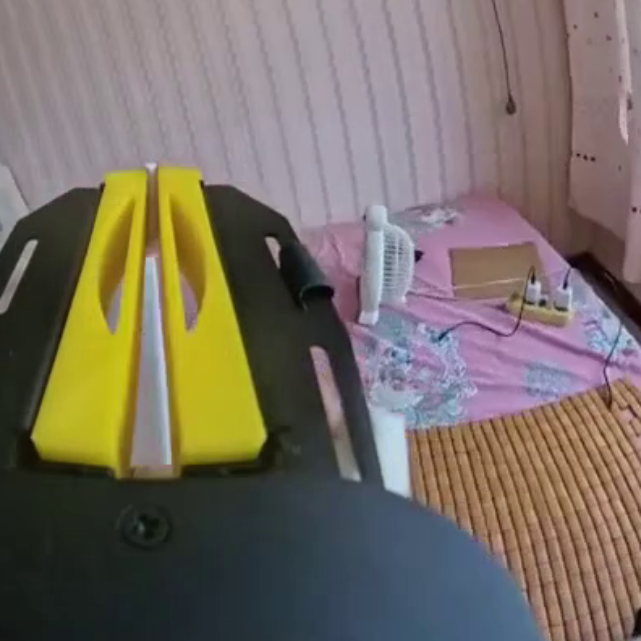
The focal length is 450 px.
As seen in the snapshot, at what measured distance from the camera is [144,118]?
158.0cm

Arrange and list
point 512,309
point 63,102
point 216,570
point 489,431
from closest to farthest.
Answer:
point 216,570 → point 489,431 → point 512,309 → point 63,102

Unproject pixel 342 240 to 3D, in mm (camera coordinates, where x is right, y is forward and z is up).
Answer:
(84, 1708, 287)

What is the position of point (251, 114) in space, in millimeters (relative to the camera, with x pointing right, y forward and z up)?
(-234, 1597, 769)

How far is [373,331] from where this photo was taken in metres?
1.27

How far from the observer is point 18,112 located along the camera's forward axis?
1518 millimetres

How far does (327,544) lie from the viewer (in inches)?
2.22

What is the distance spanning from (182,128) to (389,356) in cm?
116.5

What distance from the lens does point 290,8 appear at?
4.556ft

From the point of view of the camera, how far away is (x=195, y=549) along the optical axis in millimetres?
52

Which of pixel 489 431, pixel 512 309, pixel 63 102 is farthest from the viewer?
pixel 63 102

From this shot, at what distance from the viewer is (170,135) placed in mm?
1622

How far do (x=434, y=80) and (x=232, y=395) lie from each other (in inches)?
70.57

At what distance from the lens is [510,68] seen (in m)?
1.56

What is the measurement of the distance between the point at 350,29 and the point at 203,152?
74.7cm

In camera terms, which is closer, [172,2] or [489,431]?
[489,431]

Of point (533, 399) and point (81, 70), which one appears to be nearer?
point (533, 399)

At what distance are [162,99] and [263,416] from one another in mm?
1797

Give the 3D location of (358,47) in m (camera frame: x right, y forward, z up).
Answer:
(0.196, 1.487, 0.951)

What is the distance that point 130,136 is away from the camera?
1614 millimetres

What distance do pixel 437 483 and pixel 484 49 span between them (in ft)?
4.80

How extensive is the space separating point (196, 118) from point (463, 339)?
1.23 m

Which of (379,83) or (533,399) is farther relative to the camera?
(379,83)
